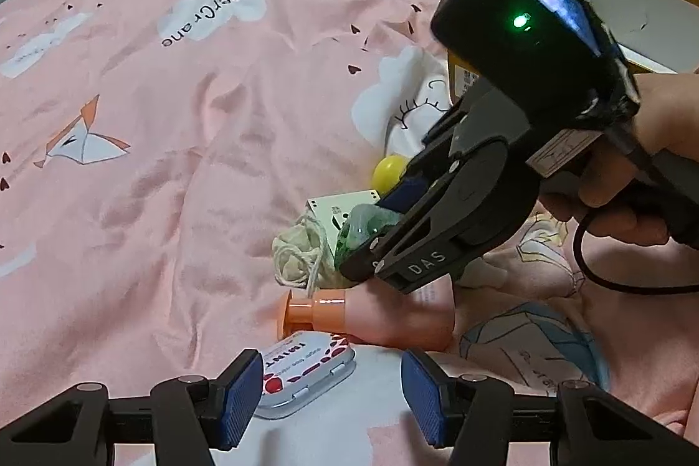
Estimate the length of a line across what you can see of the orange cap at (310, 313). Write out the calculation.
Physical size ≈ 3.6 cm
Edge pixels: (280, 315), (344, 311)
Size in pixels = √((344 − 280)² + (315 − 311)²) = 64 px
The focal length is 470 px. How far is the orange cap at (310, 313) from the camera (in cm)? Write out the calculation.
Depth = focal length × physical size ÷ size in pixels = 470 × 3.6 ÷ 64 = 26.4 cm
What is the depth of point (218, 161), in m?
0.359
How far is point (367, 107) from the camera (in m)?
0.382
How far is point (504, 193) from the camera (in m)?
0.165
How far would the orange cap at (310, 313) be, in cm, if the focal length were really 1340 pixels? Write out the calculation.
Depth = focal length × physical size ÷ size in pixels = 1340 × 3.6 ÷ 64 = 75.4 cm
